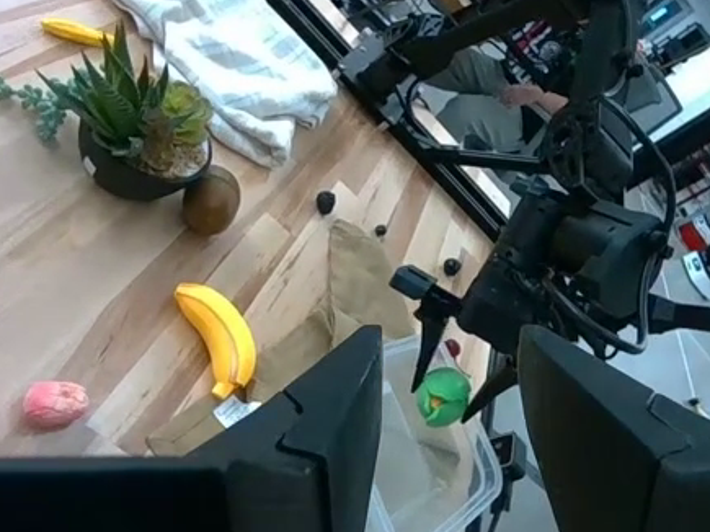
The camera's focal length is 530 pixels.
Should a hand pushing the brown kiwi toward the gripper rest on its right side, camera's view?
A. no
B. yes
A. no
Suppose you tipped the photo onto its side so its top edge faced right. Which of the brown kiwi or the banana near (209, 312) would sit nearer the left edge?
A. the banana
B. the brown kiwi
A. the banana
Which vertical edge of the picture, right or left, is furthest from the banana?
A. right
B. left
A. right
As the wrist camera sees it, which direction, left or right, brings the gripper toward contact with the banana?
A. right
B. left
B. left
